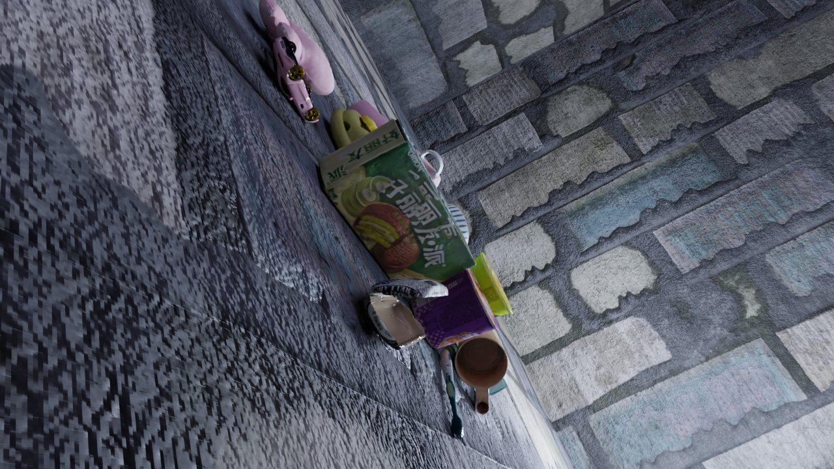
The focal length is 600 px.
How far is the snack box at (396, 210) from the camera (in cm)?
77.7
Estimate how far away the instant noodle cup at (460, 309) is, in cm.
87.0
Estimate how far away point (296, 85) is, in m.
0.730
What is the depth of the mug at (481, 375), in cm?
99.5
